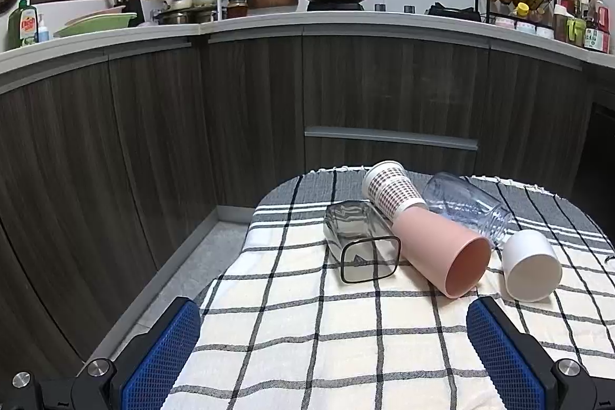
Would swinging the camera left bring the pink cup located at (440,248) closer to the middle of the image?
no
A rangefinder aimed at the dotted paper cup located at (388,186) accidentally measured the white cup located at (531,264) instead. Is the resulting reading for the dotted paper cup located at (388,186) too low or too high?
too low
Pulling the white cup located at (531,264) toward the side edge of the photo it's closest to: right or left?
right
